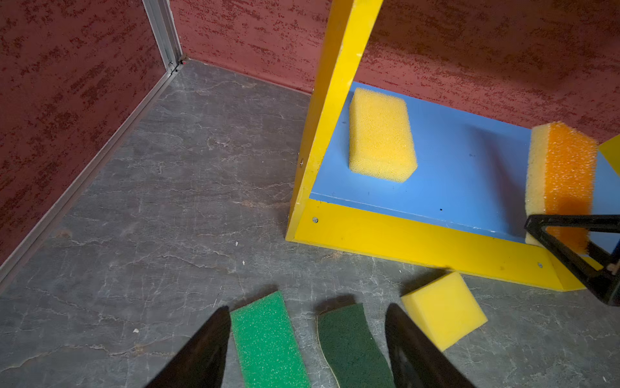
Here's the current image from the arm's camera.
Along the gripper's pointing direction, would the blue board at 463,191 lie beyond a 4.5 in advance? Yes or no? yes
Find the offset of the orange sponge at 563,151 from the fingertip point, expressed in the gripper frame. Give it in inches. right: 9.6 in; up: 1.0 in; forward: 5.5 in
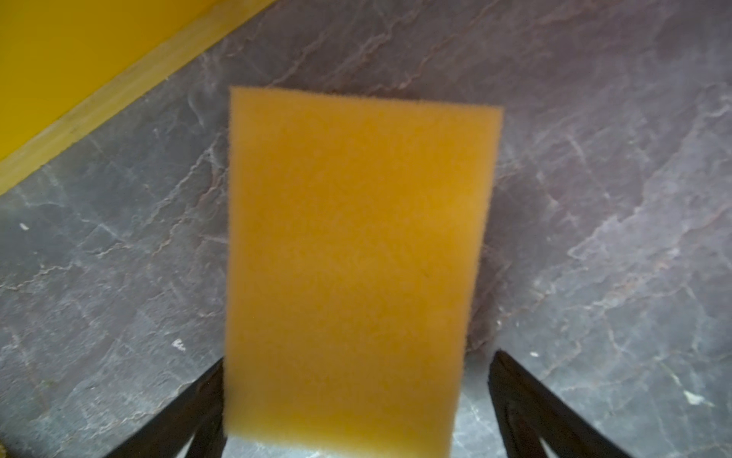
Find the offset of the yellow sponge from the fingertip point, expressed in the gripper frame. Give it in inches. left: 0.6 in; up: 1.5 in; back: 0.3 in
